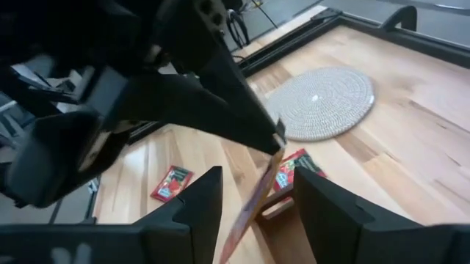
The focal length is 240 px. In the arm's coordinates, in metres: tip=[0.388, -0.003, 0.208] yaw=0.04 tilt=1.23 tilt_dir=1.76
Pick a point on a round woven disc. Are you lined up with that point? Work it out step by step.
Round woven disc: pixel (319, 103)
Spot straight below the gripper: below the picture
Gap right in the picture ≈ 0.068 m
Gap up in the picture ≈ 0.293 m
Picture right, in the arm's axes = (cos(yaw), sin(yaw)) = (cos(0.04), sin(0.04)) = (0.999, 0.040)
Picture up, in the arm's axes = (-sin(yaw), cos(yaw)) = (-0.040, 0.999)
Move = gap right × picture right + gap up × picture up = 0.068 × (0.999, 0.040) + 0.293 × (-0.040, 0.999) = (0.056, 0.295) m
Target = tip + move = (0.388, -0.003) + (0.056, 0.295) = (0.444, 0.292) m
Distance to move = √(0.056² + 0.295²) = 0.300 m
Lined up (within 0.02 m)? 0.300 ≥ 0.02, so no
